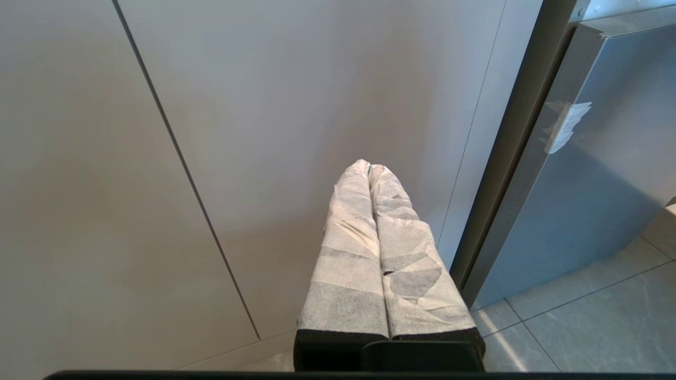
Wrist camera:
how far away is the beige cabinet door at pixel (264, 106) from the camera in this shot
About 17.0 inches from the camera.
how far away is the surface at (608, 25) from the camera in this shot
About 18.9 inches from the camera.
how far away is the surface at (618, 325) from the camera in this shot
About 38.1 inches from the camera.
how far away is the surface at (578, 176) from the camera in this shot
About 26.2 inches from the camera.
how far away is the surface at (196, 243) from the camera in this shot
About 21.5 inches from the camera.
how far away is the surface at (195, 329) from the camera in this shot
About 28.1 inches from the camera.
